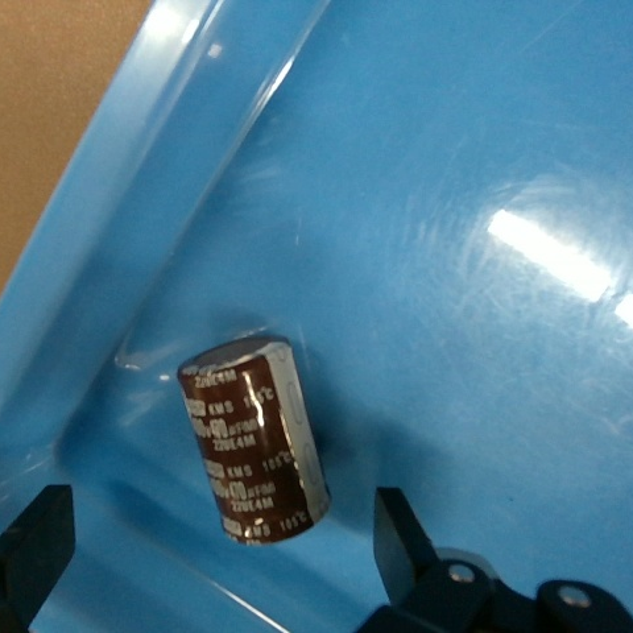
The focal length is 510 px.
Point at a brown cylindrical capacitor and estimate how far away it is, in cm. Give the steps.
Pixel: (241, 389)
Edges: (202, 456), (308, 426)
Size in pixels = sqrt((308 - 202)**2 + (456 - 426)**2) = 110 px
Real size ~ 2.7 cm
Distance = focal length * real size / size in pixels = 510 * 2.7 / 110 = 12.5 cm
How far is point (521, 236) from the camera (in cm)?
12.8
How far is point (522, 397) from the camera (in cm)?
13.6
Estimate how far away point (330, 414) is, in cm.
14.5
